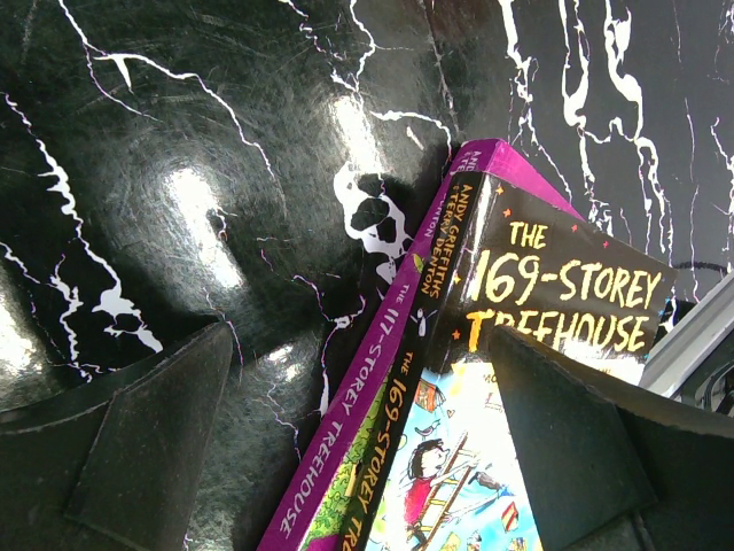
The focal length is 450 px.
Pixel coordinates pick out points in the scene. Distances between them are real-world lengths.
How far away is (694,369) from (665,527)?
1.077ft

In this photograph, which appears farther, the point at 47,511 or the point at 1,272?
the point at 1,272

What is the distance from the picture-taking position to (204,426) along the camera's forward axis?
0.425 ft

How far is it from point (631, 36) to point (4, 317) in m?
0.296

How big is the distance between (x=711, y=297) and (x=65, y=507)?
406 millimetres

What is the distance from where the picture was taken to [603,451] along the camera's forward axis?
8.4cm

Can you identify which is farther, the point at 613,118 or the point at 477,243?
the point at 613,118

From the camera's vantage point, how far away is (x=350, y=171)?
0.543 feet

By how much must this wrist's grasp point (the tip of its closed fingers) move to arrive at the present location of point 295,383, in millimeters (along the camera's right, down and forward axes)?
(-26, 20, 21)

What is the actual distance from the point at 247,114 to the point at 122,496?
11.2cm

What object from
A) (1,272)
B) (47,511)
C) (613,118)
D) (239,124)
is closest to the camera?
(47,511)

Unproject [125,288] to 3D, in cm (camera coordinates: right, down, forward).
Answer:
(-7.4, 0.3, 13.5)

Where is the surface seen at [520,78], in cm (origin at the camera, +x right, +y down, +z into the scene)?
(6.8, -9.0, 19.8)

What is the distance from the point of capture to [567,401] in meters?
0.099

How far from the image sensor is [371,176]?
0.558 feet

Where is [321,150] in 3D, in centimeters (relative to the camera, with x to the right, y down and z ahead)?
(-1.7, -4.6, 15.8)

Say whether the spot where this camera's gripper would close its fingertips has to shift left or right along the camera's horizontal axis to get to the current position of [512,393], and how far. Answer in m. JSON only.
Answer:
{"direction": "right", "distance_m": 0.045}

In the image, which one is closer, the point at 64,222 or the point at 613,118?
the point at 64,222

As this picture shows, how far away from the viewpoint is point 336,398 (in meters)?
0.177

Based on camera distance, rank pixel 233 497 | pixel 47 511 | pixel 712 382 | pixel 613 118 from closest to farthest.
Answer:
pixel 47 511 → pixel 233 497 → pixel 613 118 → pixel 712 382

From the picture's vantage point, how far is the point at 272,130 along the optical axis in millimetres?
148

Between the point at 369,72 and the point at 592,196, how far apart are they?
0.481ft

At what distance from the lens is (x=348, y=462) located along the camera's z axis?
0.527 ft

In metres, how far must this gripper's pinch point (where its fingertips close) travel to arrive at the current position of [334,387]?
0.041

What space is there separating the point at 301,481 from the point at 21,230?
4.89 inches

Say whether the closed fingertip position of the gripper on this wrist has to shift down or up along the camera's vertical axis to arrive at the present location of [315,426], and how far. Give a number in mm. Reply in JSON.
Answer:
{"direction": "down", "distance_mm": 39}

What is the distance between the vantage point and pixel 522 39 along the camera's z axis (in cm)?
19.5
